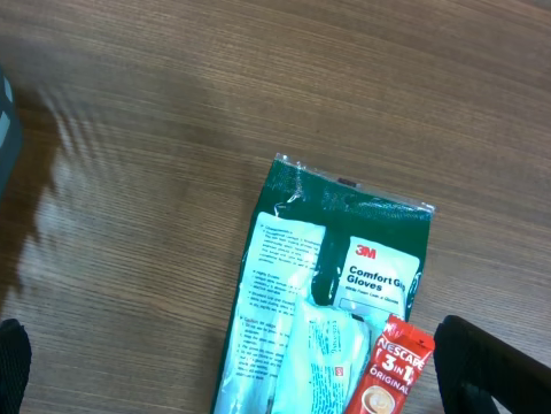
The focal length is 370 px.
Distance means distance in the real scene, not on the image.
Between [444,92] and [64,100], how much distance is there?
1.092 ft

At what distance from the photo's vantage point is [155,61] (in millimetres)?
302

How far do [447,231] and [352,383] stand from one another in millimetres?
162

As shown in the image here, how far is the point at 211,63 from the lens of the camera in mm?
313

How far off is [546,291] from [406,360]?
182 mm

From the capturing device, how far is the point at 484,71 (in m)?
0.376

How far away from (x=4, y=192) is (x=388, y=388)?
0.959 ft

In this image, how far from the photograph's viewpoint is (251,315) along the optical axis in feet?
0.854

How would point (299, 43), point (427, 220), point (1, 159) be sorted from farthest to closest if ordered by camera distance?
point (299, 43)
point (427, 220)
point (1, 159)

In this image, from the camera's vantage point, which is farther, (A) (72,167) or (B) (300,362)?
(A) (72,167)

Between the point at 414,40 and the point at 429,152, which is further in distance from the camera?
the point at 414,40

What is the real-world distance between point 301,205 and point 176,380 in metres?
0.155

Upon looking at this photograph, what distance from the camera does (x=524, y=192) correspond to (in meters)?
0.355

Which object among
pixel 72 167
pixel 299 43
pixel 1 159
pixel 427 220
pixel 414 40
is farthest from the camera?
pixel 414 40

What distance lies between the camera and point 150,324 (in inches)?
10.14

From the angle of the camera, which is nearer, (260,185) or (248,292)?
(248,292)

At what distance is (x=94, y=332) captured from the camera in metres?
0.247

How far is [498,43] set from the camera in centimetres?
38.8

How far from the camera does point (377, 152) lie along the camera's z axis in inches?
13.00

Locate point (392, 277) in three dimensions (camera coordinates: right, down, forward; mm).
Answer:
(86, 53, 288)

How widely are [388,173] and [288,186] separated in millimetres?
94

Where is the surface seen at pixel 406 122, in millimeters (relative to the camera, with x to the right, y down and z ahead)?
(116, -75, 344)

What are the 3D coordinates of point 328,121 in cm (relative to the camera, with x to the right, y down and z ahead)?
(4.5, -7.4, 32.7)
